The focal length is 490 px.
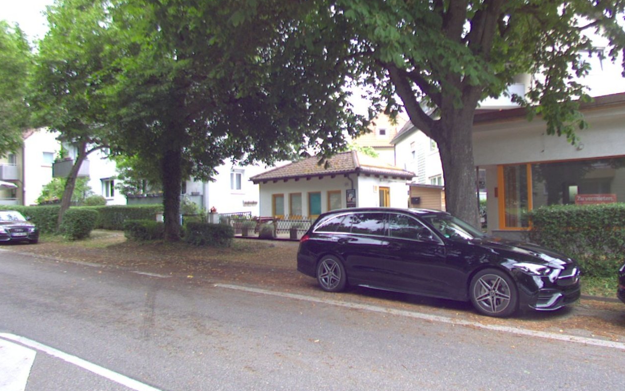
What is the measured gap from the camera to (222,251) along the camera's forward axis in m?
15.2

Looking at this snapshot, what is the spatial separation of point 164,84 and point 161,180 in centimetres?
498

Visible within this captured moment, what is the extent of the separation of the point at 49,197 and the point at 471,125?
36.1 m

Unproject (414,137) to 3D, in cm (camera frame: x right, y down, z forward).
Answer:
(721, -397, 3430)

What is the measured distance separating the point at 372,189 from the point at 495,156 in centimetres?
766

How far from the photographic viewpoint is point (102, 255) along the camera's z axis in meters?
15.6

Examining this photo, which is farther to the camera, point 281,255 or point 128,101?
point 281,255

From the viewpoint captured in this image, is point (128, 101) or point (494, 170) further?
point (494, 170)

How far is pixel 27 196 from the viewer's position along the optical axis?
4381 centimetres

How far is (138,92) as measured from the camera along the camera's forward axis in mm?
12426

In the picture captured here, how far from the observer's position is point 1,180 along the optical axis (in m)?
43.4

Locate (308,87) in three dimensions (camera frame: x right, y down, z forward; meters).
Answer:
(-0.10, -2.50, 11.82)

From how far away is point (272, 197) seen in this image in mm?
24377

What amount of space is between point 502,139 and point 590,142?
2.39 m

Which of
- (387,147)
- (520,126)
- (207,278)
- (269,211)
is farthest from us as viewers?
(387,147)

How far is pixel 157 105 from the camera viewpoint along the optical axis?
13894 millimetres

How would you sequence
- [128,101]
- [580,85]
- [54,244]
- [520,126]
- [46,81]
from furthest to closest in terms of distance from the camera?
[54,244], [46,81], [520,126], [128,101], [580,85]

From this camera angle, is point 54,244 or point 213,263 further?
point 54,244

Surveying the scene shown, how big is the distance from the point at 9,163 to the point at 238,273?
4416 cm

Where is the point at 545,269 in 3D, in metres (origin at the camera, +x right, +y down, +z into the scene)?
(3.00, 0.93, 6.26)

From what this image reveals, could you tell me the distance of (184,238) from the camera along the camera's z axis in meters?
18.0

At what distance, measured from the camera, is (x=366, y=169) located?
826 inches

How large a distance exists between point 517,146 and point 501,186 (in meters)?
1.24
